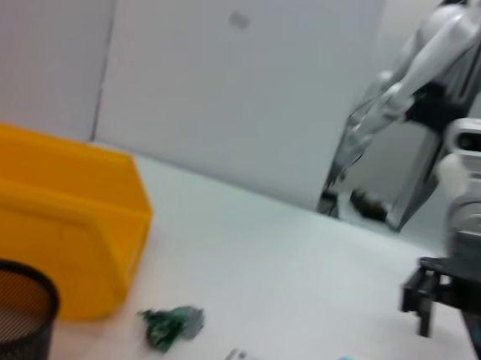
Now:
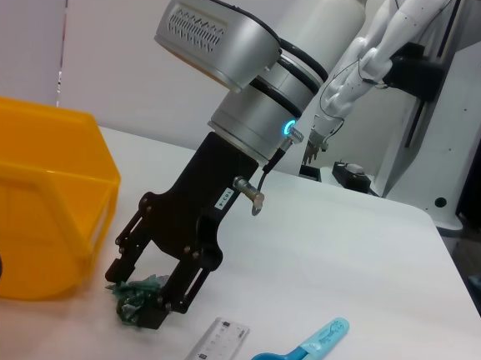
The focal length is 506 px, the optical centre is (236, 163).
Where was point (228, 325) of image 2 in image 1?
[244, 357]
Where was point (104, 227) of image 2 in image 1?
[137, 257]
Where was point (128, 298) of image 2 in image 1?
[156, 326]
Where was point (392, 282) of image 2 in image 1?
[395, 325]
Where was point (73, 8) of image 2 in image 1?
[116, 47]
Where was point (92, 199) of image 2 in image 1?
[127, 231]
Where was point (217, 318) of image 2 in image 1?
[234, 350]
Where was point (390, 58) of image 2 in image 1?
[412, 95]
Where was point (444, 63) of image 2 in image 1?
[465, 103]
